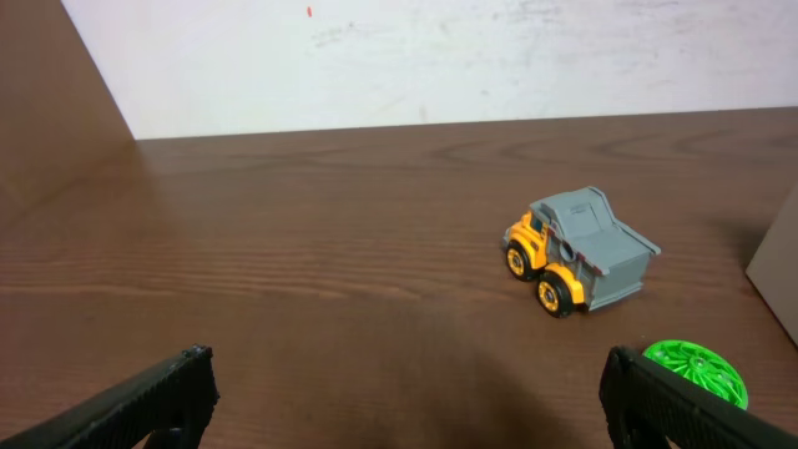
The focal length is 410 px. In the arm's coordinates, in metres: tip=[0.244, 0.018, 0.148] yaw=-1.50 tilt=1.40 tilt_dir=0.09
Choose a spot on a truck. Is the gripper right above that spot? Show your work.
Truck: at (575, 250)
Where the gripper would land: below the picture
Gap right in the picture ~ 0.107 m
Gap up in the picture ~ 0.150 m
Picture right, in the arm's axes = (cos(yaw), sin(yaw)) = (cos(-1.50), sin(-1.50)) = (0.071, -0.997)
Picture up, in the arm's axes = (-sin(yaw), cos(yaw)) = (0.997, 0.071)
Move = gap right * picture right + gap up * picture up = 0.107 * (0.071, -0.997) + 0.150 * (0.997, 0.071) = (0.157, -0.096) m
Target = tip + move = (0.244, 0.018) + (0.157, -0.096) = (0.401, -0.078) m
Length of the move = sqrt(0.157**2 + (-0.096)**2) = 0.184 m
Lined up (within 0.02 m)? 0.184 >= 0.02, so no
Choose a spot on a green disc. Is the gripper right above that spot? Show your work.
Green disc: at (686, 357)
Where the gripper would land: below the picture
Gap right in the picture ~ 0.158 m
Gap up in the picture ~ 0.090 m
Picture right, in the arm's axes = (cos(yaw), sin(yaw)) = (cos(-1.50), sin(-1.50)) = (0.071, -0.997)
Picture up, in the arm's axes = (-sin(yaw), cos(yaw)) = (0.997, 0.071)
Move = gap right * picture right + gap up * picture up = 0.158 * (0.071, -0.997) + 0.090 * (0.997, 0.071) = (0.101, -0.151) m
Target = tip + move = (0.244, 0.018) + (0.101, -0.151) = (0.345, -0.133) m
Length of the move = sqrt(0.101**2 + (-0.151)**2) = 0.182 m
Lined up (within 0.02 m)? 0.182 >= 0.02, so no
